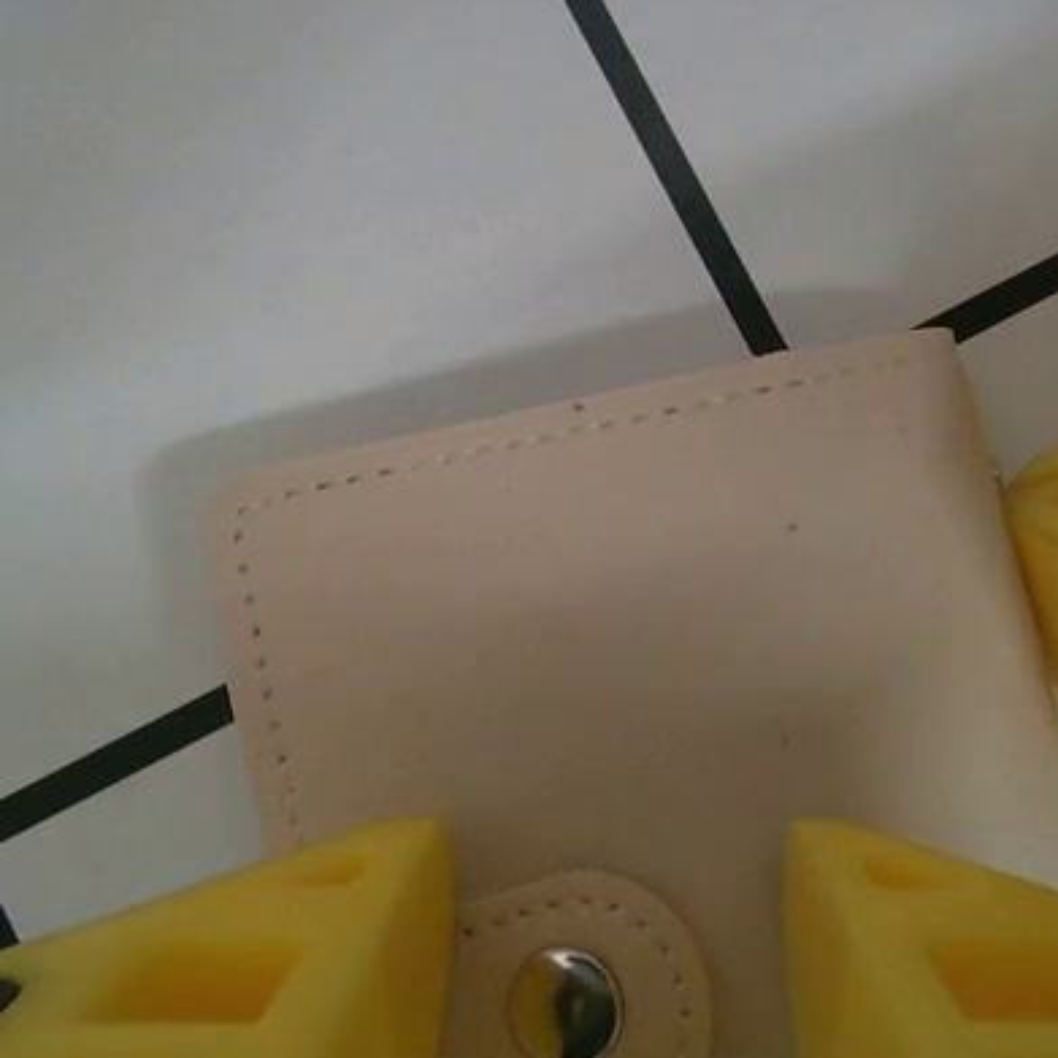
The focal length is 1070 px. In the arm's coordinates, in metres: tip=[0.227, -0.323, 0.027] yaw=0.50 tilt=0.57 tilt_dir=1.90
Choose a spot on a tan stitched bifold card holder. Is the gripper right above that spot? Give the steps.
Tan stitched bifold card holder: pixel (626, 631)
Where the gripper would land: (617, 866)
Gap right in the image ≈ 0.001 m
Gap up in the image ≈ 0.020 m
Image right, in the arm's axes = (cos(yaw), sin(yaw)) = (cos(0.50), sin(0.50)) = (0.878, 0.479)
Image up, in the arm's axes = (-sin(yaw), cos(yaw)) = (-0.479, 0.878)
Move = gap right · image right + gap up · image up = 0.001 · (0.878, 0.479) + 0.020 · (-0.479, 0.878) = (-0.009, 0.018) m
Goal = tip + move = (0.227, -0.323) + (-0.009, 0.018) = (0.218, -0.305) m
Distance to move = √((-0.009)² + 0.018²) = 0.02012 m
Lined up (within 0.02 m)? 0.02012 ≥ 0.02, so no
